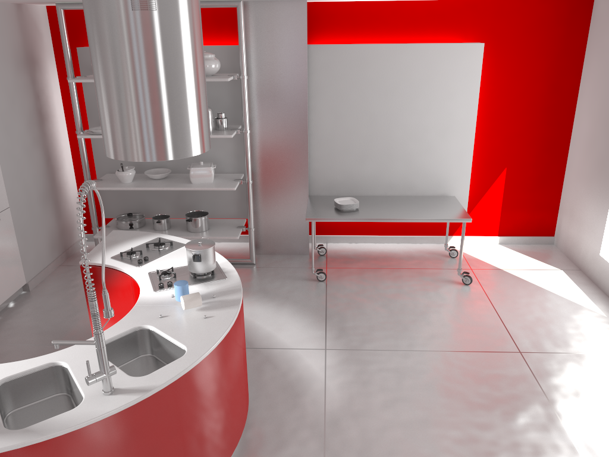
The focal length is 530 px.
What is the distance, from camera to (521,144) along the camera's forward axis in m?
5.69

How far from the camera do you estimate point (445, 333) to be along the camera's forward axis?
433 centimetres

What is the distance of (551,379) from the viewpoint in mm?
3746

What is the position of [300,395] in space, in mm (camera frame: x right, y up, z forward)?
(-31, -1145, 3620)

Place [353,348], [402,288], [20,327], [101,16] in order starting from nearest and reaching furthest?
[101,16], [353,348], [20,327], [402,288]

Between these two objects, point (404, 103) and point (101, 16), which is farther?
point (404, 103)

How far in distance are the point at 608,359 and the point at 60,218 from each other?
5.34 m

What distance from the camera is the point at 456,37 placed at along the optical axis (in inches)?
210

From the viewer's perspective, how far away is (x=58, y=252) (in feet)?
18.6

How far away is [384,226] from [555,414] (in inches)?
119

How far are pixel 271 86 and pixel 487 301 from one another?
2.91 metres

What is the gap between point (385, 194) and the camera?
18.5 feet

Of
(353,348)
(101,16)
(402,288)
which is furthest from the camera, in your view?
(402,288)

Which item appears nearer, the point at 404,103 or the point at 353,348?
the point at 353,348

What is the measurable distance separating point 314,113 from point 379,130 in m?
0.69

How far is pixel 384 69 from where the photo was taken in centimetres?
519

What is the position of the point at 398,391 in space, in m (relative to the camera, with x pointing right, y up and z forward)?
(0.65, -1.13, 3.65)

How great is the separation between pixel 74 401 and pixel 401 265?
376 centimetres

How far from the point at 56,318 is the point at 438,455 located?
338cm

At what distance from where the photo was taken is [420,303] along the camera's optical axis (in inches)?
189

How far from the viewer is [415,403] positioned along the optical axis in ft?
11.6

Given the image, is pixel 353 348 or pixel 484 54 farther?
pixel 484 54

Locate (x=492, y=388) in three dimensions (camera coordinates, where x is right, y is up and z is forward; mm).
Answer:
(1308, -1114, 3664)
